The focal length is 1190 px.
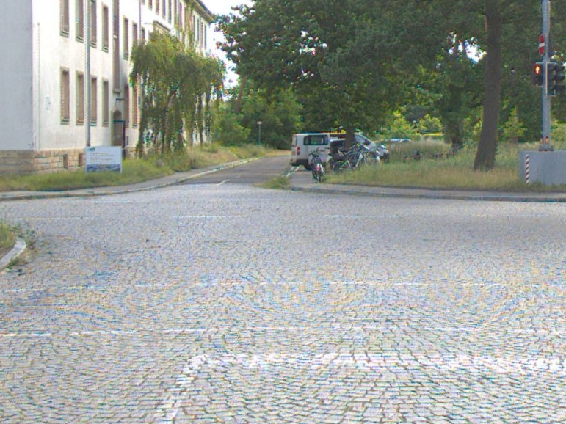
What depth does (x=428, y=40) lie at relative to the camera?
36566mm

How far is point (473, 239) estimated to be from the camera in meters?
17.7

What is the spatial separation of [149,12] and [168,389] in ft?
220

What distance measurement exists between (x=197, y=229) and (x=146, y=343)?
11.1m

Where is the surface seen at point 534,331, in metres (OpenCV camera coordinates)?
(2.03, 0.93, 9.47)

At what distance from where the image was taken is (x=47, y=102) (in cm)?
4680

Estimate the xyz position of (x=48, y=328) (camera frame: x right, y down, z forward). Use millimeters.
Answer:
(-1918, 907, 10085)

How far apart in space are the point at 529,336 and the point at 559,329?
48cm

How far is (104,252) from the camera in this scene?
54.9ft

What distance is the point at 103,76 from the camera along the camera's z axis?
192 ft

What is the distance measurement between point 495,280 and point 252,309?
320 cm

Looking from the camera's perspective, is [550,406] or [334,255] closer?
[550,406]

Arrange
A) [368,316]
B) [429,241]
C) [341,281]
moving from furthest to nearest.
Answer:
[429,241] → [341,281] → [368,316]

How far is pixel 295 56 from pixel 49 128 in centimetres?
1138

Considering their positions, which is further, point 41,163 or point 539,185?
point 41,163

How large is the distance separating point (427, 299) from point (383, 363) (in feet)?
10.5

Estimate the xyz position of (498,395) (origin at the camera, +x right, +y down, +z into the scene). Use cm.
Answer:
(129, 105, 712)

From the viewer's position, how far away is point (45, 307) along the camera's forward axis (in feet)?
37.6

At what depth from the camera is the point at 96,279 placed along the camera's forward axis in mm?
13539

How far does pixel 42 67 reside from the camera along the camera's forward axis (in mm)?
45936

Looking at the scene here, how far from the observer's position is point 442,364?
319 inches

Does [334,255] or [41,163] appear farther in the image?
[41,163]

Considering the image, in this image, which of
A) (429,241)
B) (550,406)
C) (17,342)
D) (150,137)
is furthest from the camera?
(150,137)
